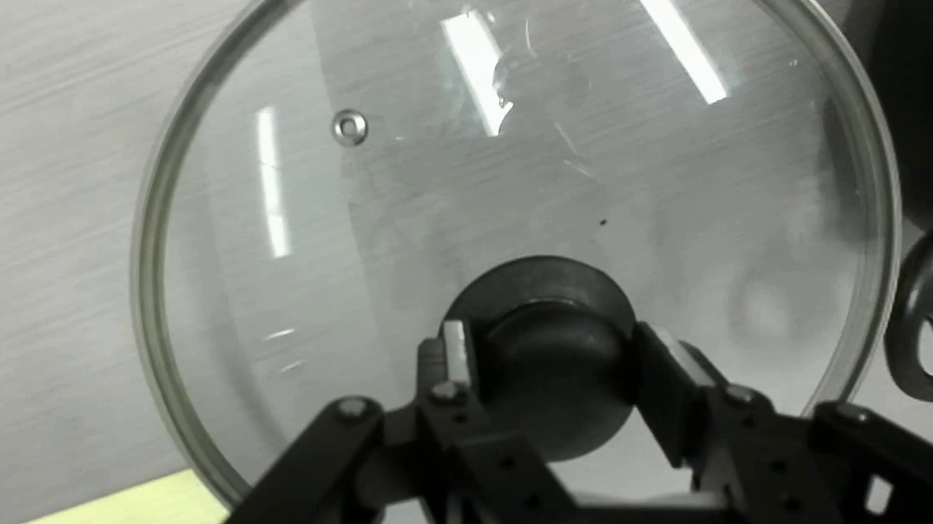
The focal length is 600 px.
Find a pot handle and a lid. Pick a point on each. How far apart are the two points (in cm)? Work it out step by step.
Pot handle: pixel (930, 291), depth ≈ 24.4 cm
Lid: pixel (418, 137), depth ≈ 30.6 cm
Offset across the image ≈ 22.3 cm
Depth offset = 30.6 − 24.4 = 6.2 cm
Total distance = √(offset across the image² + depth offset²) = √(22.3² + 6.2²) = 23.1 cm
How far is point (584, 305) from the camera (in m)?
0.161
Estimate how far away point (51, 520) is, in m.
0.393
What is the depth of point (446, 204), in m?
0.321
